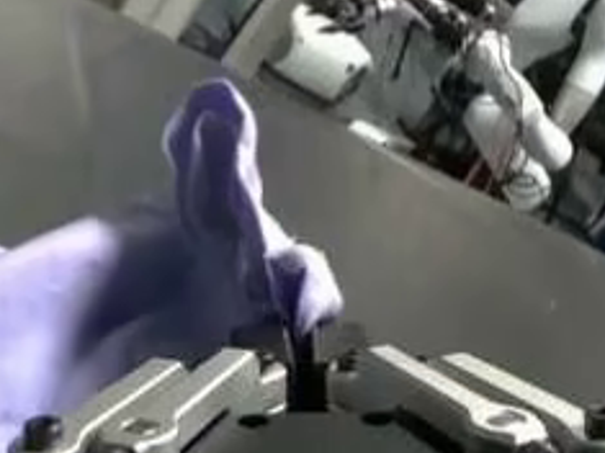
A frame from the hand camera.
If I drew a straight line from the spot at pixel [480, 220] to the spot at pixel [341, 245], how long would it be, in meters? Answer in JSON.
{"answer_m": 0.24}
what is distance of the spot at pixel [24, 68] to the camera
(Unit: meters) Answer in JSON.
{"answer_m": 0.46}
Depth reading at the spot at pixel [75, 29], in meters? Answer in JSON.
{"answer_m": 0.53}
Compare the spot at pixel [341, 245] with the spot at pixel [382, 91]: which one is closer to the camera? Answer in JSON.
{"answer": "spot at pixel [341, 245]"}
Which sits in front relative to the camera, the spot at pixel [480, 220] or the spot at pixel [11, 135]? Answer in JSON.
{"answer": "spot at pixel [11, 135]"}
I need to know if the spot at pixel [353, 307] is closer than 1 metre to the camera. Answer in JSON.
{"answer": true}
